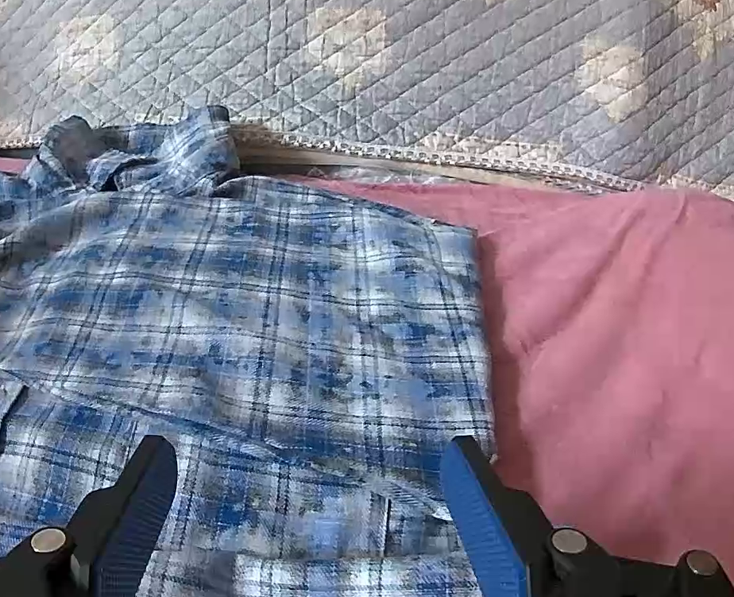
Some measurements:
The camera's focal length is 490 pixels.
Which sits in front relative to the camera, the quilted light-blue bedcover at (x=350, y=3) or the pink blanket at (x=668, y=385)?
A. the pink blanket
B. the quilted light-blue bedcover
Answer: A. the pink blanket
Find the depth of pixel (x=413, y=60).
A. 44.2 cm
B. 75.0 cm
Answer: A. 44.2 cm
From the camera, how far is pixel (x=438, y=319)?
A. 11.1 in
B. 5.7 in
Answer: A. 11.1 in
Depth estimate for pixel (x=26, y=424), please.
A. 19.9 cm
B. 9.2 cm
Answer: A. 19.9 cm
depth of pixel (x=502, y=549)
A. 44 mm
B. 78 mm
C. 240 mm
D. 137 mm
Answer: B. 78 mm
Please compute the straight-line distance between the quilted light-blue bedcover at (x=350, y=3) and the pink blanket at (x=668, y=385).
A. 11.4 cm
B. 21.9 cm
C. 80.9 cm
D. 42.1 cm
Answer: D. 42.1 cm
